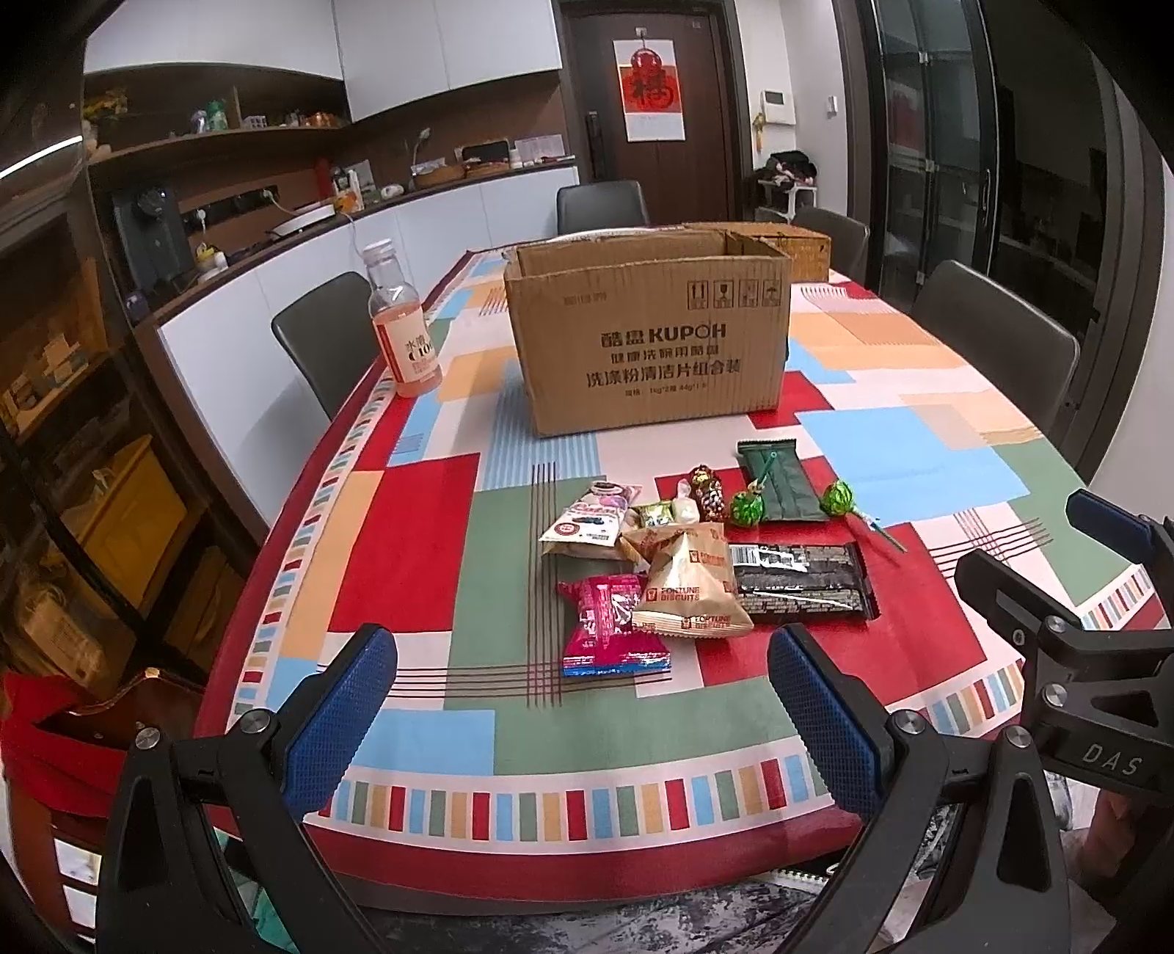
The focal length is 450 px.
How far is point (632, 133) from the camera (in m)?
1.858
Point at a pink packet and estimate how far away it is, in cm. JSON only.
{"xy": [605, 643], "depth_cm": 22.3}
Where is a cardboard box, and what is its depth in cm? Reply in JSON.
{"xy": [650, 326], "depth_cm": 32.9}
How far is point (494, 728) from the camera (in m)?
0.218
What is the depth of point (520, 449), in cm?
39.7
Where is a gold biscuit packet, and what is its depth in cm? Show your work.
Location: (690, 594)
Opposite edges: (681, 524), (694, 637)
Size in the image = √((694 - 681)² + (637 - 524)²) = 114 px
Physical size ≈ 5.9 cm
Depth = focal length · physical size / size in the image = 450 · 5.9 / 114 = 23.3 cm
